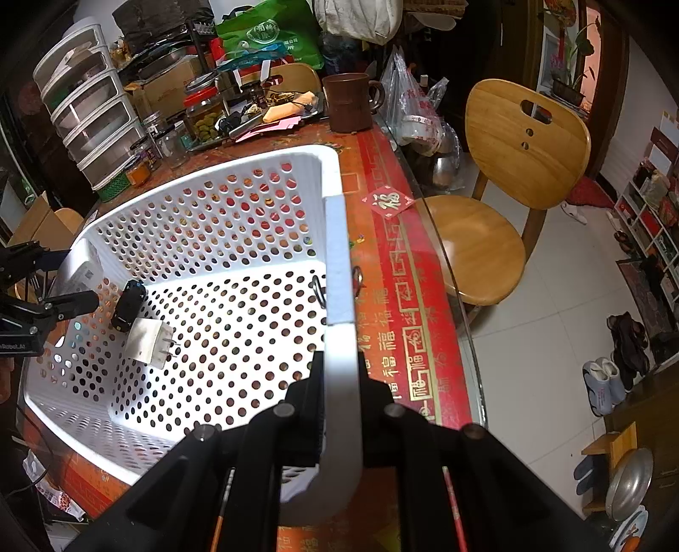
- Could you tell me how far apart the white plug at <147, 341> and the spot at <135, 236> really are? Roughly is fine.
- 111 mm
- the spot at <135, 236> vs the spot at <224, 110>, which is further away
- the spot at <224, 110>
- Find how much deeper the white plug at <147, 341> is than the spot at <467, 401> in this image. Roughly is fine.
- 29 mm
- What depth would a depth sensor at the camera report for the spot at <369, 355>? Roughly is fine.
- 212 mm
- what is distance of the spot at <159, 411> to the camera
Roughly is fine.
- 188 mm
